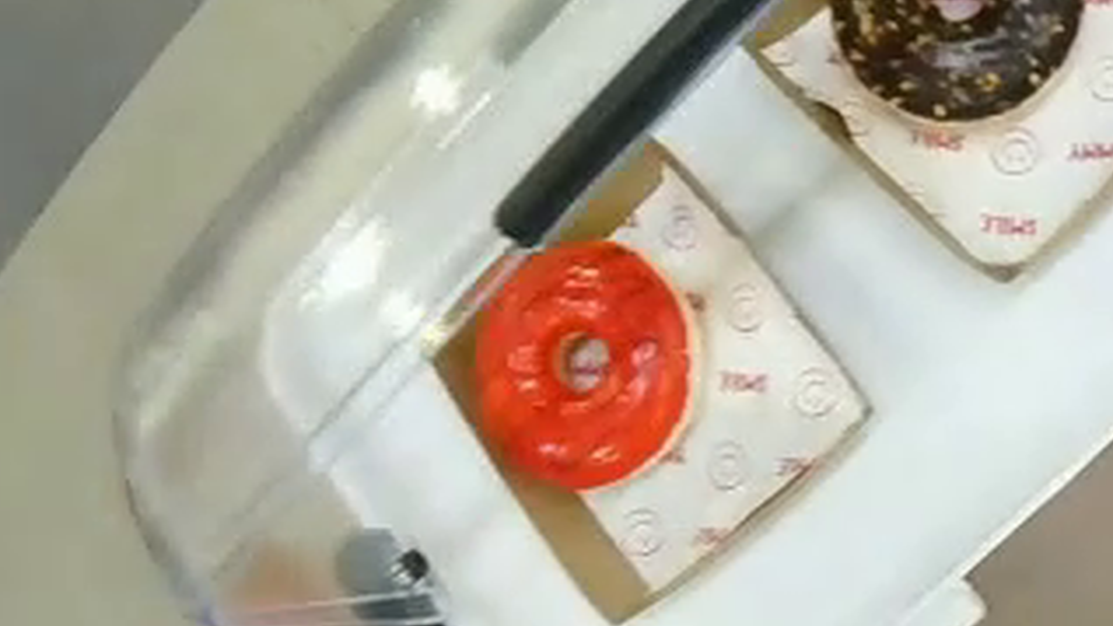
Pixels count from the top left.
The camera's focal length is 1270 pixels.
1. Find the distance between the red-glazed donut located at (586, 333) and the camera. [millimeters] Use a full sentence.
The distance from the camera to the red-glazed donut located at (586, 333) is 447 millimetres.
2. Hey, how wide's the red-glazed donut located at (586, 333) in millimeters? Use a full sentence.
Width-wise, the red-glazed donut located at (586, 333) comes in at 77 millimetres.
